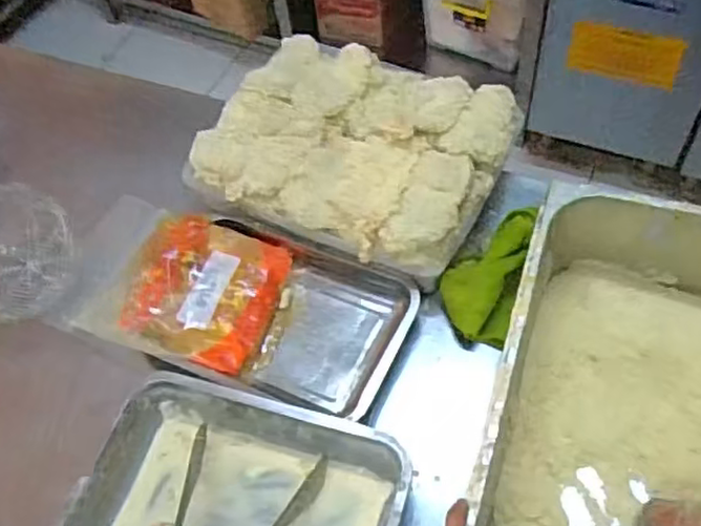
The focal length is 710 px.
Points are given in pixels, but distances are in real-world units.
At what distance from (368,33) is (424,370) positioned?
1.483 m

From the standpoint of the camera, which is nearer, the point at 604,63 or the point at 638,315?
the point at 638,315

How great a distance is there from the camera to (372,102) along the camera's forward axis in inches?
35.14

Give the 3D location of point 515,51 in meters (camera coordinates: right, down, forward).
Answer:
(0.467, -0.590, 1.965)

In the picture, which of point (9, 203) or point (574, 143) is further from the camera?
point (574, 143)

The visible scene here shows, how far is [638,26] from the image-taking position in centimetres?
167.9

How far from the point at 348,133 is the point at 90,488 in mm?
484

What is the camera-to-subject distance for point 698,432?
70.2 centimetres

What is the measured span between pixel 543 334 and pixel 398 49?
1491 mm

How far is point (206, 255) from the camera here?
84.1cm

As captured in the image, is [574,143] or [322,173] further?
[574,143]

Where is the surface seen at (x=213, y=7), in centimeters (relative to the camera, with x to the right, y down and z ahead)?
(-44.4, -84.0, 239.2)

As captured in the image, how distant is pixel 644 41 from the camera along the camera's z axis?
1.687 meters

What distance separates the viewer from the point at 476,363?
0.790 meters

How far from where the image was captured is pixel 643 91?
1769mm

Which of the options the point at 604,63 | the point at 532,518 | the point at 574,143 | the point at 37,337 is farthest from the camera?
the point at 574,143

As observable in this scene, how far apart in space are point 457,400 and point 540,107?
1.442 metres

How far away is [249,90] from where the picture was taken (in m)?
0.889

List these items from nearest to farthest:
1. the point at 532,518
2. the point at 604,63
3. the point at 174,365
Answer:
the point at 532,518 → the point at 174,365 → the point at 604,63

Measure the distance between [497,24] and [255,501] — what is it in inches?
62.57

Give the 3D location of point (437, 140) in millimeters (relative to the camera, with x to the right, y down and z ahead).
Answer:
(104, -144, 828)

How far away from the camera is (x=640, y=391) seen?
0.723 meters

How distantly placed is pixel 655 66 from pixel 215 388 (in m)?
1.441
